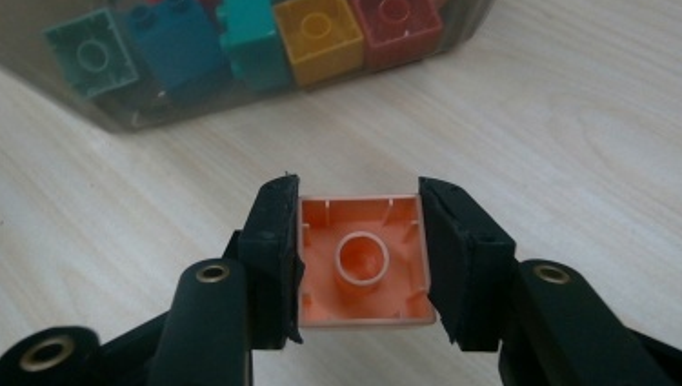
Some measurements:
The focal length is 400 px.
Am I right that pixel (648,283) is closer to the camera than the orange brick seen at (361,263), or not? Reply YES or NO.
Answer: NO
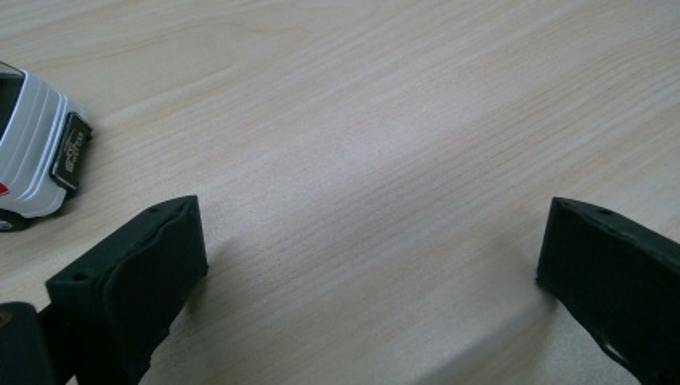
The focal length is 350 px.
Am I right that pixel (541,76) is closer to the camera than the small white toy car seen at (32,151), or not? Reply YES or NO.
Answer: NO
